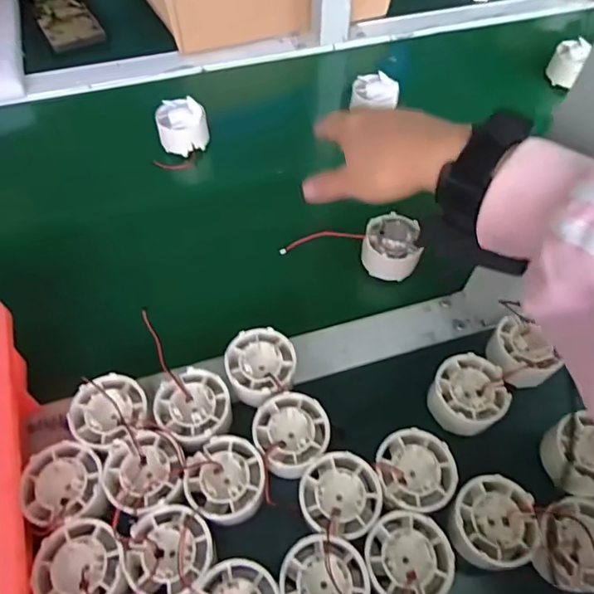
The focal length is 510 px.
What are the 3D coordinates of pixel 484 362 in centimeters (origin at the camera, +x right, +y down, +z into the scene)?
(13.9, 4.9, 37.5)

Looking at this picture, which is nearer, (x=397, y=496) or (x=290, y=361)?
(x=397, y=496)

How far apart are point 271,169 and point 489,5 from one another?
421 mm

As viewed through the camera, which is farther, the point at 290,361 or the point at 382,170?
the point at 290,361

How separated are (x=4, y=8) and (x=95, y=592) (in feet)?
2.316

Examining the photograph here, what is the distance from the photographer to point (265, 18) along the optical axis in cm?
67.7

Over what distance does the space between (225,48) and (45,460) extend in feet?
1.823

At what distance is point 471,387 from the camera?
380 mm

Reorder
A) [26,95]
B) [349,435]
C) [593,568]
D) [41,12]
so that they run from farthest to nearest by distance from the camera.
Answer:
[41,12] > [26,95] > [349,435] > [593,568]

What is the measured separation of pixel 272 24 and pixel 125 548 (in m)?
0.646

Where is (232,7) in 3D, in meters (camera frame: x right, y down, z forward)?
(-0.083, -0.371, 0.651)

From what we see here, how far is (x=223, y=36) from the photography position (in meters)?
0.664

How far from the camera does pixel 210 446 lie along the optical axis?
1.120 feet

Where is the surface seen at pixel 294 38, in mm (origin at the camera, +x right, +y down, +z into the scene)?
(-4, -348, 682)

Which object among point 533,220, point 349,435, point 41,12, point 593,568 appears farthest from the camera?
point 41,12

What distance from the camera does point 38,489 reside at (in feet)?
1.076

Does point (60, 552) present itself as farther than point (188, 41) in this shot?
No

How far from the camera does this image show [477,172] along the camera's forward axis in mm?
269

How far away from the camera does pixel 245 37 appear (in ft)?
2.226

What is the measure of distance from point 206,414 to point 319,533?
0.108m

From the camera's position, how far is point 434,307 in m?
0.450

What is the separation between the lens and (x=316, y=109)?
692mm

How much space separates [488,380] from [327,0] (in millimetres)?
510
